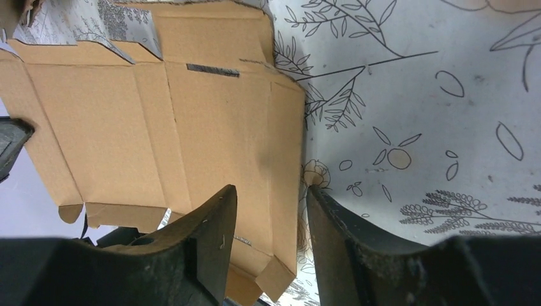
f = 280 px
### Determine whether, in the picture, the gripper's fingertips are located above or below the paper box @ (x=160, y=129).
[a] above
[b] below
b

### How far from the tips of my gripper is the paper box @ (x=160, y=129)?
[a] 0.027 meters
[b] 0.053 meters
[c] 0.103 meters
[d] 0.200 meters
c

